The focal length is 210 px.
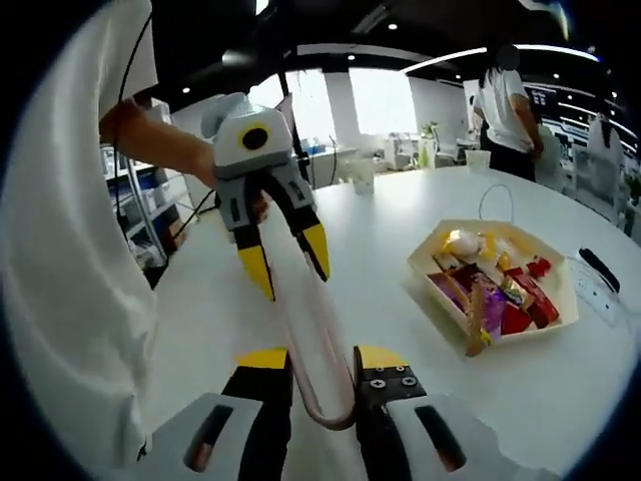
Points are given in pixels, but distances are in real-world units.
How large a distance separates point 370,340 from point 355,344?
0.043ft

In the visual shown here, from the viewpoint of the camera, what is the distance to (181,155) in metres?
0.23

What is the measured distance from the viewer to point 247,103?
0.495ft

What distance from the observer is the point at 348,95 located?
3.83m

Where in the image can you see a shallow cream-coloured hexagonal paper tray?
(566,291)

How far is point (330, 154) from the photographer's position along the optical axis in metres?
2.01

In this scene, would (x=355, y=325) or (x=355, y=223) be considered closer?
(x=355, y=325)

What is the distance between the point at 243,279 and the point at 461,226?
0.31 m

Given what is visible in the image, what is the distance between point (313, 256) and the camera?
0.18 meters

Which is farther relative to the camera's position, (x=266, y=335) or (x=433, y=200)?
(x=433, y=200)

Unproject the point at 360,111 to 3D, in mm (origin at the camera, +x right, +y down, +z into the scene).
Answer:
(809, -3069, 4017)

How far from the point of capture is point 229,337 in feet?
0.61

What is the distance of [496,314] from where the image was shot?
0.296ft

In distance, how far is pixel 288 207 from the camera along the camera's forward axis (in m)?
0.20

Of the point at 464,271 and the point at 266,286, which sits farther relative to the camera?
the point at 464,271

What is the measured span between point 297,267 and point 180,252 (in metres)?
0.33

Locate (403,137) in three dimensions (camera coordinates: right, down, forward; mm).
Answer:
(1642, -2296, 3768)

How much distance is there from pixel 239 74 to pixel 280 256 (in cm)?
442.0
